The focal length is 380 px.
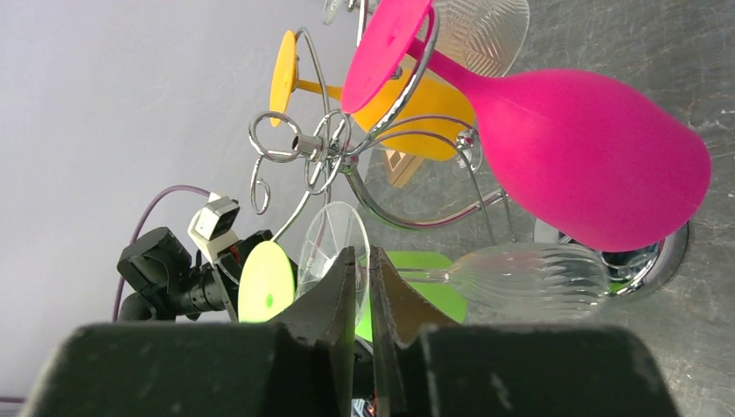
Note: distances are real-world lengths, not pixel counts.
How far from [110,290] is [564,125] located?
0.878 meters

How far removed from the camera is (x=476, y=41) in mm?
238

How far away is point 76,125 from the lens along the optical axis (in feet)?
2.274

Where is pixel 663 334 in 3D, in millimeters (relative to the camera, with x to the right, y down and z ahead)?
(262, 111, 331)

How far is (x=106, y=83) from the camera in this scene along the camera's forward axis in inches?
27.65

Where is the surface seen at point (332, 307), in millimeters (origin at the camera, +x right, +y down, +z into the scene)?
(-8, 22, 85)

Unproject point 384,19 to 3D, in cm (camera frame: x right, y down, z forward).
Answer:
(0.7, -8.0, 15.9)

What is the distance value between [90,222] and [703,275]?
91.9cm

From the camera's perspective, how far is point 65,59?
671mm

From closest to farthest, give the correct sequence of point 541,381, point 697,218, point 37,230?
point 541,381
point 697,218
point 37,230

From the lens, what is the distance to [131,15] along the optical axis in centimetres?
70.3

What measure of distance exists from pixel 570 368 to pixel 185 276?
511 mm

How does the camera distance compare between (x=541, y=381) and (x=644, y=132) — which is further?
(x=644, y=132)

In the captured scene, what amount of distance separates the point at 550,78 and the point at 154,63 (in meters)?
0.784

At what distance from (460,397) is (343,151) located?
20.4cm

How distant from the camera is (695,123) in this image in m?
0.342

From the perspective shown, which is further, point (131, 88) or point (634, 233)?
point (131, 88)

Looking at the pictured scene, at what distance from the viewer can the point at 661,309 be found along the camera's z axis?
0.336 m

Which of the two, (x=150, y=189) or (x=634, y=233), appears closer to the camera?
(x=634, y=233)

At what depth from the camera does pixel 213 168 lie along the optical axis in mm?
810

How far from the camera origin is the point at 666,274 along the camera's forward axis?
33.8 cm

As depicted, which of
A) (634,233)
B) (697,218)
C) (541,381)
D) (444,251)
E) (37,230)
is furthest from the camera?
(37,230)

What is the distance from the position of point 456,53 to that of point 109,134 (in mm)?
727
